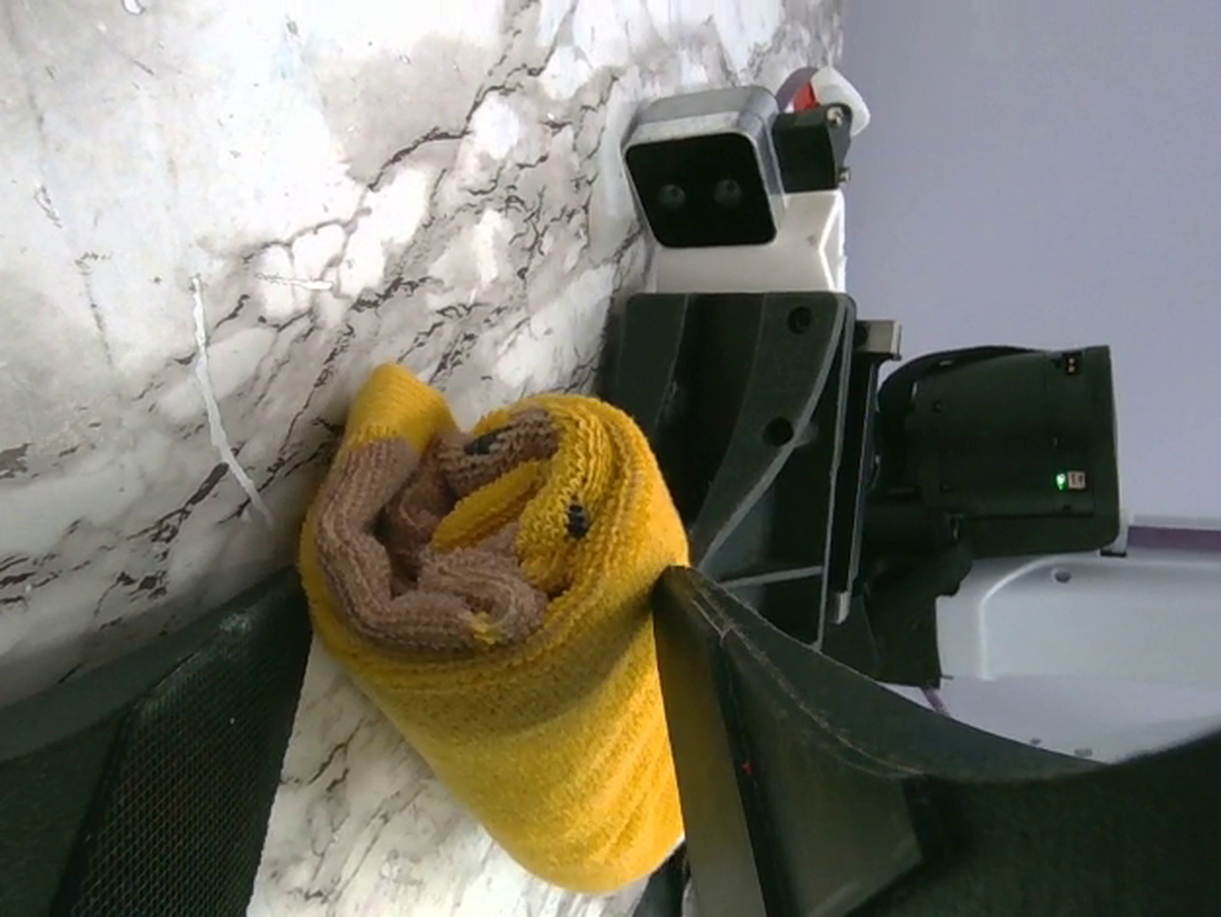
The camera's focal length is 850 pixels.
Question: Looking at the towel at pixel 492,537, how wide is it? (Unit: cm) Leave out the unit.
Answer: 5.6

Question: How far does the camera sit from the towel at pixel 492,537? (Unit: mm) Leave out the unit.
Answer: 142

